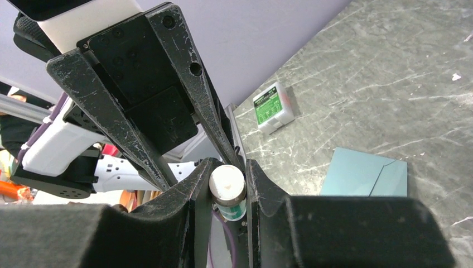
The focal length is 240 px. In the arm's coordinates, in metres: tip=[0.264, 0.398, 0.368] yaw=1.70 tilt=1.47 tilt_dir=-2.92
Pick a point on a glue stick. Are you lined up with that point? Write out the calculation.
Glue stick: at (227, 184)
Going straight down, the gripper lands at: (397, 235)
Error right in the picture ≈ 0.015 m (measured in the arm's xy plane; from this camera angle, the point appears left of the landing spot)
Error up in the picture ≈ -0.022 m (measured in the arm's xy plane; from this camera angle, the point appears above the landing spot)
Picture right, in the arm's axes = (cos(yaw), sin(yaw)) = (cos(1.70), sin(1.70)) = (-0.129, 0.992)
Picture up, in the arm's axes = (-sin(yaw), cos(yaw)) = (-0.992, -0.129)
Move = error right × picture right + error up × picture up = 0.015 × (-0.129, 0.992) + (-0.022) × (-0.992, -0.129) = (0.020, 0.018) m
New position = tip + move = (0.264, 0.398) + (0.020, 0.018) = (0.284, 0.416) m
Length of the move = √(0.020² + 0.018²) = 0.027 m
Lined up (within 0.02 m)? 0.027 ≥ 0.02, so no
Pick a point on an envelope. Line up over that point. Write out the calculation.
Envelope: at (365, 174)
Going straight down, the gripper lands at: (397, 235)
Error right in the picture ≈ -0.018 m
Error up in the picture ≈ 0.103 m
Picture right, in the arm's axes = (cos(yaw), sin(yaw)) = (cos(1.70), sin(1.70)) = (-0.129, 0.992)
Picture up, in the arm's axes = (-sin(yaw), cos(yaw)) = (-0.992, -0.129)
Move = error right × picture right + error up × picture up = -0.018 × (-0.129, 0.992) + 0.103 × (-0.992, -0.129) = (-0.100, -0.031) m
New position = tip + move = (0.264, 0.398) + (-0.100, -0.031) = (0.164, 0.367) m
Length of the move = √((-0.100)² + (-0.031)²) = 0.105 m
Lined up before the move (within 0.02 m)? 0.105 ≥ 0.02, so no
